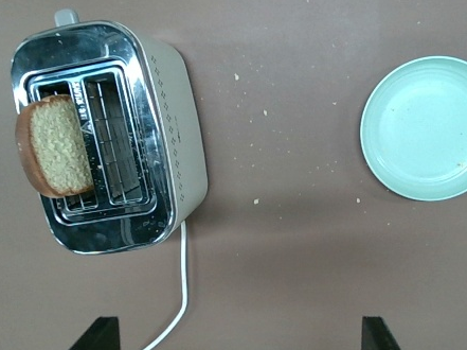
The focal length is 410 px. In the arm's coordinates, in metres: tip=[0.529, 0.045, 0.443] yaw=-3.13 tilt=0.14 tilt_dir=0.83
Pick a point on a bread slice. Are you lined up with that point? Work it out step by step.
Bread slice: pixel (54, 159)
Where the gripper would land: (290, 154)
Error right in the image: about -0.232 m
Error up in the image: about 0.029 m
Image right, in the arm's axes = (cos(yaw), sin(yaw)) = (cos(-3.13), sin(-3.13)) = (-1.000, -0.012)
Image up, in the arm's axes = (-sin(yaw), cos(yaw)) = (0.012, -1.000)
Move = error right * image right + error up * image up = -0.232 * (-1.000, -0.012) + 0.029 * (0.012, -1.000) = (0.232, -0.026) m
New position = tip + move = (0.529, 0.045) + (0.232, -0.026) = (0.761, 0.019) m
Distance to move = sqrt(0.232^2 + (-0.026)^2) = 0.233 m
Lined up (within 0.02 m)? 0.233 >= 0.02, so no
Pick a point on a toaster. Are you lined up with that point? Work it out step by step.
Toaster: pixel (127, 83)
Where the gripper would land: (290, 154)
Error right in the image: about -0.160 m
Error up in the image: about 0.104 m
Image right, in the arm's axes = (cos(yaw), sin(yaw)) = (cos(-3.13), sin(-3.13)) = (-1.000, -0.012)
Image up, in the arm's axes = (-sin(yaw), cos(yaw)) = (0.012, -1.000)
Move = error right * image right + error up * image up = -0.160 * (-1.000, -0.012) + 0.104 * (0.012, -1.000) = (0.161, -0.102) m
New position = tip + move = (0.529, 0.045) + (0.161, -0.102) = (0.690, -0.057) m
Distance to move = sqrt(0.161^2 + (-0.102)^2) = 0.191 m
Lined up (within 0.02 m)? 0.191 >= 0.02, so no
